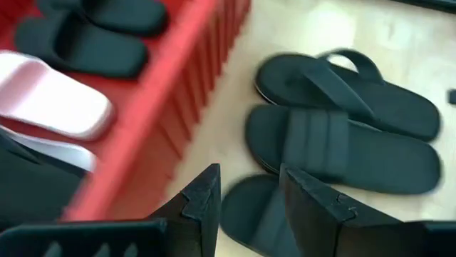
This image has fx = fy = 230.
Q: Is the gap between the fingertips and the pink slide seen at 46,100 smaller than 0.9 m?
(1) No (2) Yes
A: 2
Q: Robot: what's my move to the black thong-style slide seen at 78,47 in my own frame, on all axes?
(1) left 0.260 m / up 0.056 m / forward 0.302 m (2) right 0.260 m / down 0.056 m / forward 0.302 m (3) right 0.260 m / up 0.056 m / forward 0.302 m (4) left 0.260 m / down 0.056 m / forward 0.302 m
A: 1
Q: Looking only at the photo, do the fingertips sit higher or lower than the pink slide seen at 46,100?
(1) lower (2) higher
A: 1
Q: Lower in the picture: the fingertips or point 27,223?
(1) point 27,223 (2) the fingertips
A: 1
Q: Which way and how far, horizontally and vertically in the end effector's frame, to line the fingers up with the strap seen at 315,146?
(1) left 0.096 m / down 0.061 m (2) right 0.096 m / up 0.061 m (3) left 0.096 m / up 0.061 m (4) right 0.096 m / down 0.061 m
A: 4
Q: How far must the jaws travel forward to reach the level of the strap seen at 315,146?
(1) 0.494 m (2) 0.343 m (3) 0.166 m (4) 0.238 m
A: 3
